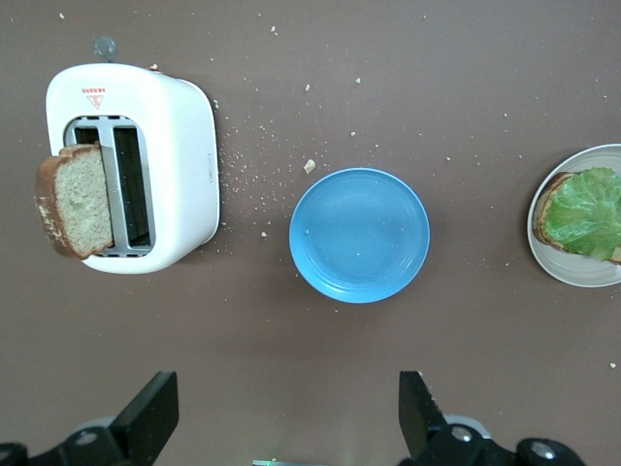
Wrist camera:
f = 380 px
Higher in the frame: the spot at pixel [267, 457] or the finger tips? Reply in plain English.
In the frame, the finger tips appear higher than the spot at pixel [267, 457].
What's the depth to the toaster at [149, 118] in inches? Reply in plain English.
From the look of it, the toaster is 14.8 inches from the camera.
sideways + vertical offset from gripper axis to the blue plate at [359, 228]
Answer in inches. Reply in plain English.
The sideways and vertical offset from the gripper's axis to the blue plate at [359, 228] is 3.0 inches to the right and 1.6 inches up.
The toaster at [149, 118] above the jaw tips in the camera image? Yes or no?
Yes.
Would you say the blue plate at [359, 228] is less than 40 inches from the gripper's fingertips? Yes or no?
yes
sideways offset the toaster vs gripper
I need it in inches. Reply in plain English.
The horizontal offset in the image from the tool tip to the toaster is 6.1 inches to the left.
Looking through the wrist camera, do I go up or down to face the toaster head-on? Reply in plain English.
For the jaws to point directly at the toaster, the camera frame direction is up.
